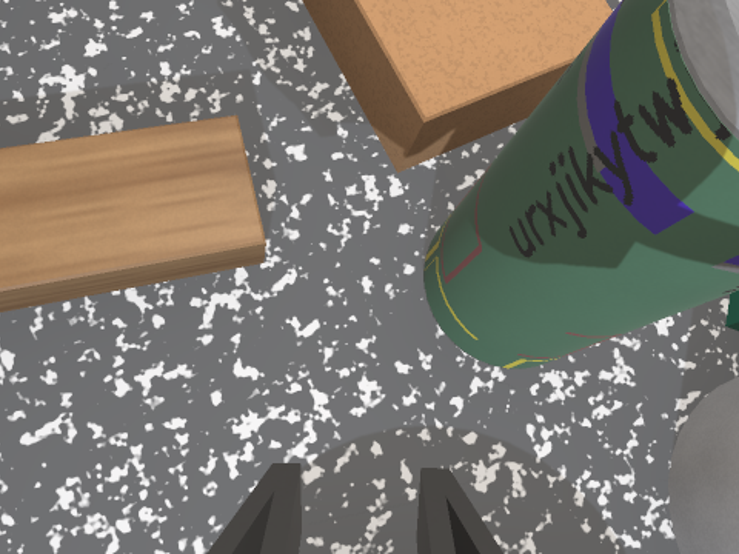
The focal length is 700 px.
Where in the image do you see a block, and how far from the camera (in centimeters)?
[53,222], 17.8 centimeters

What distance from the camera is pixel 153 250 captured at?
181 millimetres

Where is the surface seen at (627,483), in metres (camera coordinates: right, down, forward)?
(0.076, 0.061, 0.207)

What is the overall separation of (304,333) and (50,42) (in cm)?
11.9

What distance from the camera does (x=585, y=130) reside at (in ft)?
0.368

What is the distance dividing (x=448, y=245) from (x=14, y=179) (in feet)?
0.375

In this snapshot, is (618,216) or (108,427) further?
(108,427)

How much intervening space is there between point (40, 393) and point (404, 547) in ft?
0.348

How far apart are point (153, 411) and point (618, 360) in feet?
0.455

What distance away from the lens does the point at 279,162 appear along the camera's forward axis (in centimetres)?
21.5

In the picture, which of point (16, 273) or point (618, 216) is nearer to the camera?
point (618, 216)

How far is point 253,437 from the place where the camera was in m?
0.191

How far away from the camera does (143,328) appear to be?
0.636 ft

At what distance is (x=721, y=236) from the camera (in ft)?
0.334

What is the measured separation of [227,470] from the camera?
18.7 centimetres

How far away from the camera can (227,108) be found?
0.217 meters

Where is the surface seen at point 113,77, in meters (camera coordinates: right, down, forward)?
(-0.079, -0.061, 0.213)

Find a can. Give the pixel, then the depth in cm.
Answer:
[652, 179], 10.2 cm
